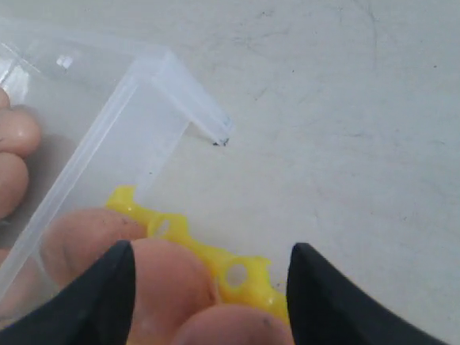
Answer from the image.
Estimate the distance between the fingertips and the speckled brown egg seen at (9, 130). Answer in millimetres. 263
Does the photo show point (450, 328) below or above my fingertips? below
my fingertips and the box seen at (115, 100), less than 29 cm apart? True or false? true
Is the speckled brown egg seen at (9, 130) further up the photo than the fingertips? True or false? true
